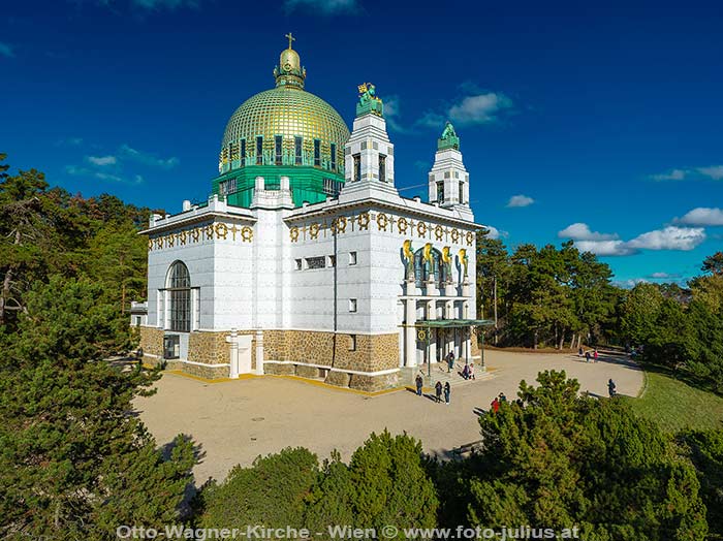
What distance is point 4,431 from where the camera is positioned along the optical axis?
8.56 metres

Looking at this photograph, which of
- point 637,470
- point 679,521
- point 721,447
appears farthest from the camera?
point 721,447

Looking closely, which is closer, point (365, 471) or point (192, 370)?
point (365, 471)

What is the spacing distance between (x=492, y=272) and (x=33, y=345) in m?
52.0

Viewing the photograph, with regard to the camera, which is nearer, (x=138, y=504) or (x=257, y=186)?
(x=138, y=504)

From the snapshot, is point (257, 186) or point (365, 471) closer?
point (365, 471)

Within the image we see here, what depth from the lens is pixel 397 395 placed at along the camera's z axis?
2712 cm

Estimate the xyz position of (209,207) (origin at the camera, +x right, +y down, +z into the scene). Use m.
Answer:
(-11.04, -4.60, 33.28)

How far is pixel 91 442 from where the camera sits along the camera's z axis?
30.2 feet

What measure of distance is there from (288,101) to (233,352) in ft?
71.7

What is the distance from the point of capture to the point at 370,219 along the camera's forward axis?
1143 inches

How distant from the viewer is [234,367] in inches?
1280

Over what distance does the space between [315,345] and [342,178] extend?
51.5 ft

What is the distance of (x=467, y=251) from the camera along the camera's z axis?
124ft

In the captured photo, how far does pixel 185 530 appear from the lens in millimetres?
9461

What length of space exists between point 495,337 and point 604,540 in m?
51.6

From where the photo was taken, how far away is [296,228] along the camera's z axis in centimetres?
3469

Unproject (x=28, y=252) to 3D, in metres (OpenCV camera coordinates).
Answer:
(-17.19, -0.93, 23.70)

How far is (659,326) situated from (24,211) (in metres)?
46.1

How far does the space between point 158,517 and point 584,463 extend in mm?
8805

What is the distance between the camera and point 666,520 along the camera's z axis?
830cm

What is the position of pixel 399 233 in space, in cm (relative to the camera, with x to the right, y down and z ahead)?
(255, -248, 3106)

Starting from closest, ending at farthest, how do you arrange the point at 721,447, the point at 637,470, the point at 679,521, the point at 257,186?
the point at 679,521
the point at 637,470
the point at 721,447
the point at 257,186
